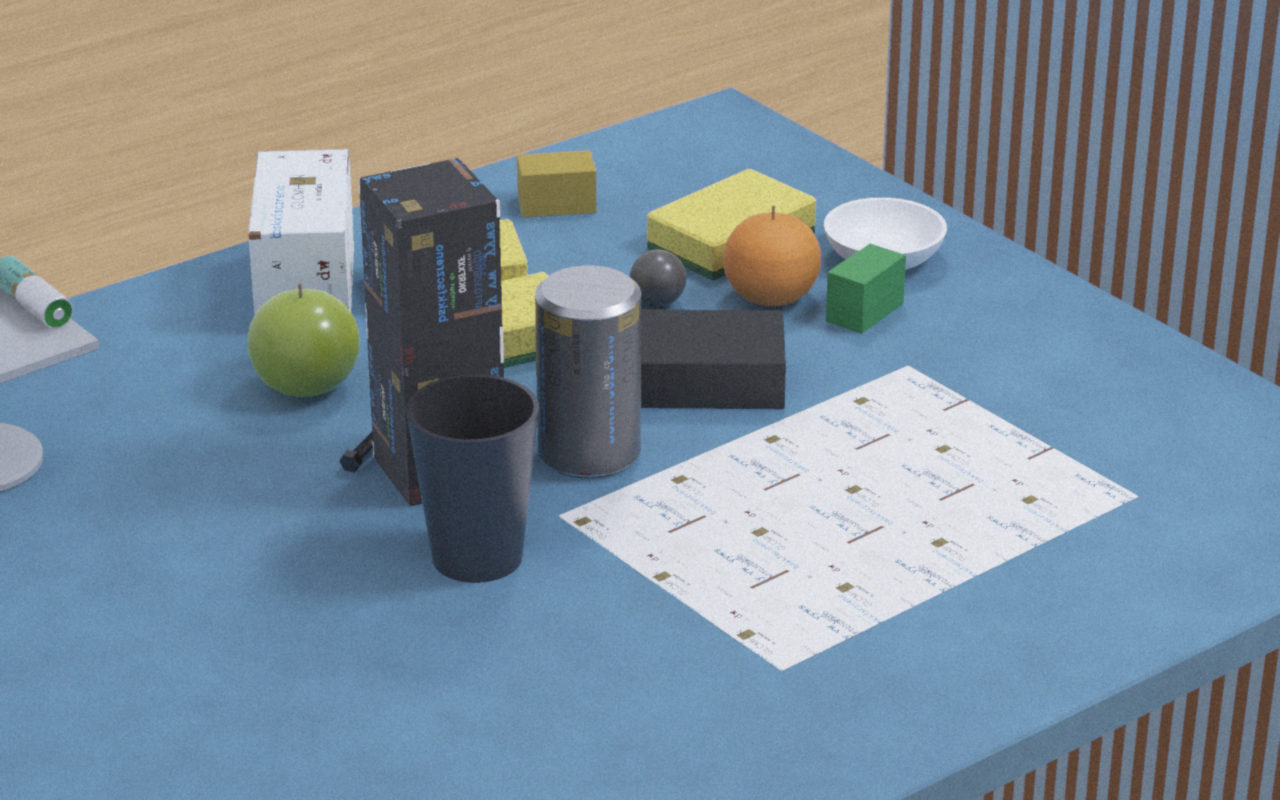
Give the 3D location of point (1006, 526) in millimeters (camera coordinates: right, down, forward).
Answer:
(226, 78, 1854)

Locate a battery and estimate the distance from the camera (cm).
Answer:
[34, 293], 185.9 cm

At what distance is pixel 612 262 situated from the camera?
2152 mm

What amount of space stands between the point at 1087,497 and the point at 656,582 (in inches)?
11.29

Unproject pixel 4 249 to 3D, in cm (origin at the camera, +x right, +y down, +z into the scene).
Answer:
(-82.7, -19.6, 390.7)

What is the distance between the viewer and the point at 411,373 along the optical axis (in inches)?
71.88

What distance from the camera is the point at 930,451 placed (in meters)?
1.930

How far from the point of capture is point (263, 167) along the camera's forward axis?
82.96 inches

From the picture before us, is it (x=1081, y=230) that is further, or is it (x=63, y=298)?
(x=1081, y=230)

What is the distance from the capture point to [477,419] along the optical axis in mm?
1813

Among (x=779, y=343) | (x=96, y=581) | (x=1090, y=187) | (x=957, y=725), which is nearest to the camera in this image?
(x=957, y=725)

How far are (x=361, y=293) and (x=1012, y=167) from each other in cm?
60.3

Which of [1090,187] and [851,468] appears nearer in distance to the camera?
[851,468]

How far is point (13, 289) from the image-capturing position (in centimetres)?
187.5

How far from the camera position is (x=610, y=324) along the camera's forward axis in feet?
6.049

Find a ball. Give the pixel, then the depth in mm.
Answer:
(659, 277), 2070 mm

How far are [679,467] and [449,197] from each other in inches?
9.63

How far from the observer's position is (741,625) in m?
1.762

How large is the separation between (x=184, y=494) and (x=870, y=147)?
2.398 m
